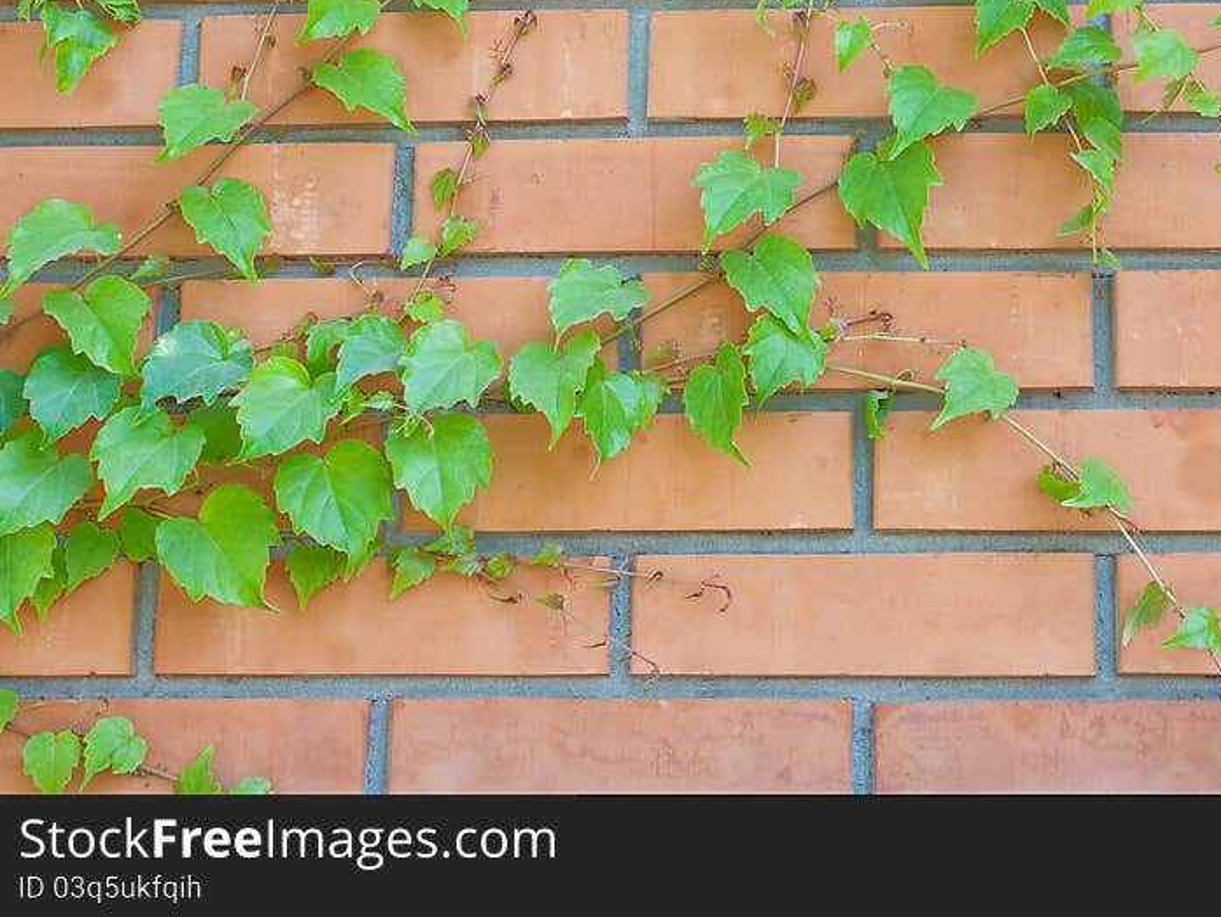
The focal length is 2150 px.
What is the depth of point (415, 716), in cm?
114.0
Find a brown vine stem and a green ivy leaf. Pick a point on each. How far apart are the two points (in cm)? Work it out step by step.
Brown vine stem: at (1127, 539), depth ≈ 112.7 cm
Green ivy leaf: at (891, 193), depth ≈ 111.9 cm
Offset across the image ≈ 22.0 cm
Depth offset = 112.7 - 111.9 = 0.8 cm
Straight-line distance = √(offset across the image² + depth offset²) = √(22.0² + 0.8²) = 22.0 cm
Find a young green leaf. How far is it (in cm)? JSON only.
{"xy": [221, 548], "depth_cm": 112.5}
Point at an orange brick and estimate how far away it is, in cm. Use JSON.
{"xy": [1099, 748], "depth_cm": 112.0}
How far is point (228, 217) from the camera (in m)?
1.140
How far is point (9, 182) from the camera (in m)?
1.178
